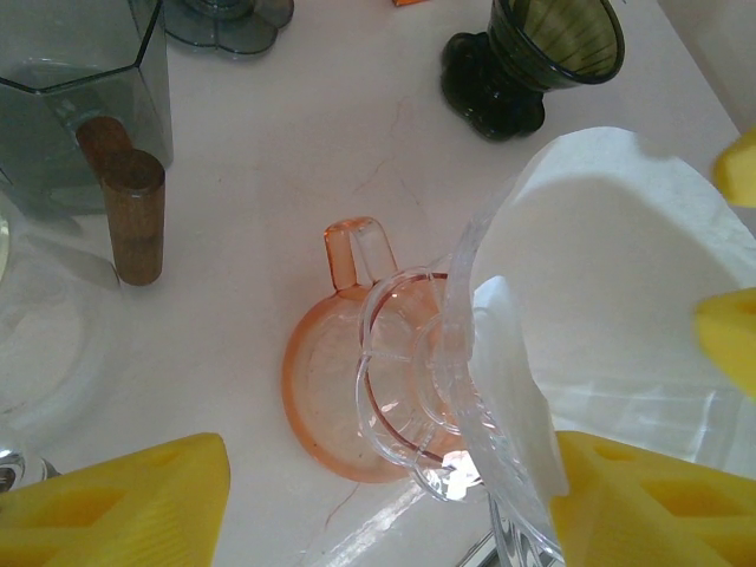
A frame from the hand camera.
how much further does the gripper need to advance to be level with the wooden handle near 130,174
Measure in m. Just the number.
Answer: 0.083
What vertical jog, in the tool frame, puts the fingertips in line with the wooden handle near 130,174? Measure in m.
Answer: up 0.038
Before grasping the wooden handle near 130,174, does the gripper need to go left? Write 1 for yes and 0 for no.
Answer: 1
